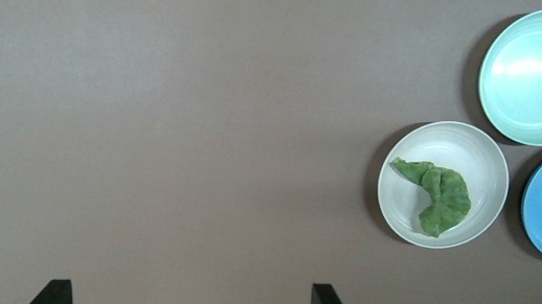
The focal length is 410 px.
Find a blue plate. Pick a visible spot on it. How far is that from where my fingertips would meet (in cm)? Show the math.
Where the fingertips would meet: pixel (192, 303), depth ~ 16.4 cm
Blue plate: pixel (515, 67), depth ~ 59.8 cm
Forward = object depth - fingertip depth = 59.8 - 16.4 = 43.4 cm
Right of the fingertips ~ 45.3 cm
Down from the fingertips ~ -18.7 cm
Distance = sqrt(forward**2 + right**2 + down**2) = sqrt(43.4**2 + 45.3**2 + (-18.7)**2) = 65.5 cm
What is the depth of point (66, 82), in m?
0.62
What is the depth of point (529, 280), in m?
0.66
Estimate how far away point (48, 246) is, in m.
0.66
